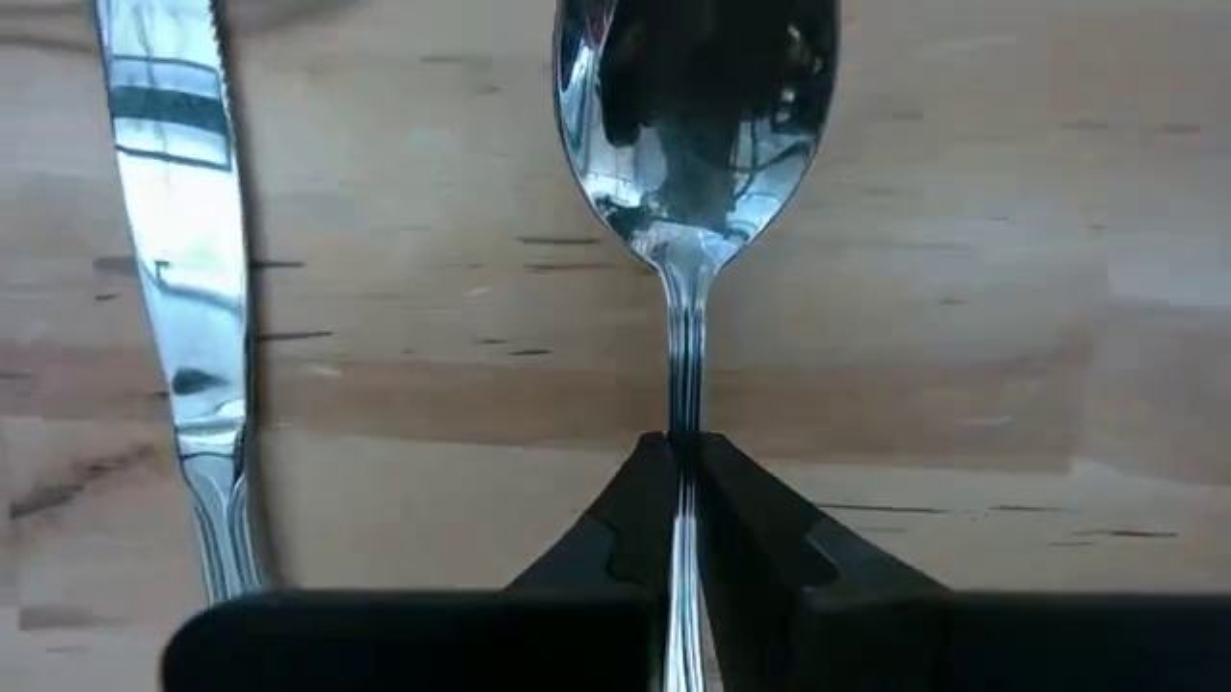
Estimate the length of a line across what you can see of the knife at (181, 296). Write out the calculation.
True size: about 1.9 cm
Opposite edges: (145, 303), (247, 286)
Size in pixels = sqrt((247 - 145)^2 + (303 - 286)^2) = 103 px
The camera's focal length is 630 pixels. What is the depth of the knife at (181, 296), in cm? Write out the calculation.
Distance = focal length * true size / size in pixels = 630 * 1.9 / 103 = 11.6 cm
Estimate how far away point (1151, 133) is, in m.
0.115
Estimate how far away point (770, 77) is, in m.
0.089
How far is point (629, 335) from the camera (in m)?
0.118
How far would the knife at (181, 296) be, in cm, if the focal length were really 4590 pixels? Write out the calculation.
Distance = focal length * true size / size in pixels = 4590 * 1.9 / 103 = 84.7 cm
